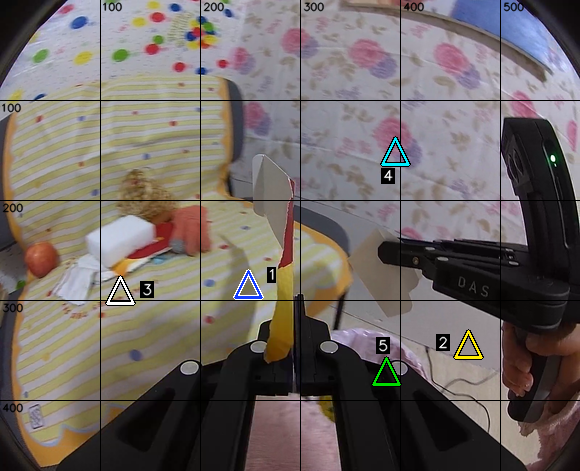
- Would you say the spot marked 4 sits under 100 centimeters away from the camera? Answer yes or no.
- yes
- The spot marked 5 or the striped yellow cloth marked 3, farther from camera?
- the striped yellow cloth marked 3
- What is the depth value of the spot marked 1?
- 28.6 centimeters
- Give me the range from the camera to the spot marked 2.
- 61.2 centimeters
